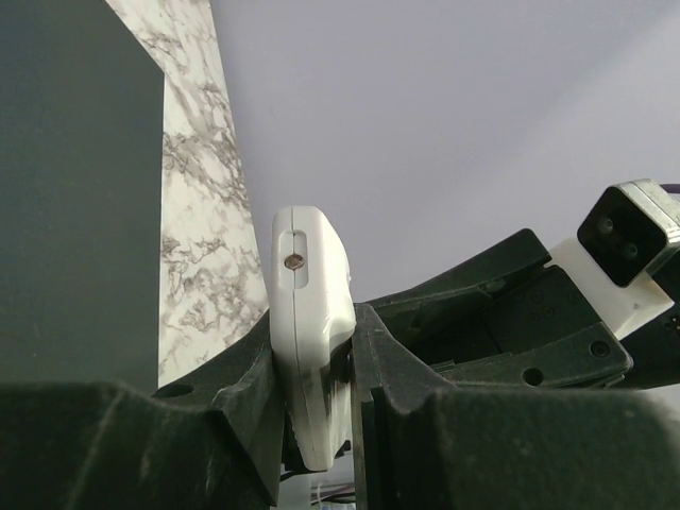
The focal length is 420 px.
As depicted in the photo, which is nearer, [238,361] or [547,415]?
[547,415]

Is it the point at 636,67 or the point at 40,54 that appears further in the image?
the point at 636,67

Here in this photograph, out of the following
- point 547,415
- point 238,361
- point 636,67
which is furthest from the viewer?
point 636,67

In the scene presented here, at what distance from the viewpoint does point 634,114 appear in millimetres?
735

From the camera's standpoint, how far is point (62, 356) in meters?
0.26

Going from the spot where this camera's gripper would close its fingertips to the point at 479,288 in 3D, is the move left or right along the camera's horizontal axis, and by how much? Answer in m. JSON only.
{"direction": "right", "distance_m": 0.076}

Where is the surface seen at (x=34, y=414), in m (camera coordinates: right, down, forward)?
(-0.025, 0.012, 0.033)

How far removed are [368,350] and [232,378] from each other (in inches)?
1.31

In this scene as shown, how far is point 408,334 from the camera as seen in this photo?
22.1 cm

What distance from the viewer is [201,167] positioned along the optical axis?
0.63 metres

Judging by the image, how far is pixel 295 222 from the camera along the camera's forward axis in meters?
0.11

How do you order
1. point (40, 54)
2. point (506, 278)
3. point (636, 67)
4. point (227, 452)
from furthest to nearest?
point (636, 67), point (40, 54), point (506, 278), point (227, 452)

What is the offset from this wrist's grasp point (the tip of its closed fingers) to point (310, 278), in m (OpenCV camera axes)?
(-0.001, -0.014, -0.047)

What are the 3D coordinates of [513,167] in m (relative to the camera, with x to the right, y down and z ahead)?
(0.320, -0.173, 0.774)

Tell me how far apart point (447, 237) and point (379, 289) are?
0.543ft

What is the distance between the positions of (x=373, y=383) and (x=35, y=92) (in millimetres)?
323

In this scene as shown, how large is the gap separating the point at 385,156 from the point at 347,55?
8.30 inches

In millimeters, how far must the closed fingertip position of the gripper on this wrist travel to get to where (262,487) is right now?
69

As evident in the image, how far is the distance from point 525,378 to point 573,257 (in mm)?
80

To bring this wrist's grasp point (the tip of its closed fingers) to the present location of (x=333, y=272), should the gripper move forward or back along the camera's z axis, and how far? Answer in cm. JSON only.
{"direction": "back", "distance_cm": 4.3}

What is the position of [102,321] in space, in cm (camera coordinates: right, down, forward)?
(-17.5, 4.5, 30.1)

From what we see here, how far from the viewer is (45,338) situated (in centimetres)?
25.1

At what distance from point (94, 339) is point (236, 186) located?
0.51 m

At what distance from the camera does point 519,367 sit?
18.7cm

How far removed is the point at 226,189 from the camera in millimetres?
713

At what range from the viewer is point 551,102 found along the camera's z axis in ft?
2.48

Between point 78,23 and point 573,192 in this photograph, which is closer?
point 78,23
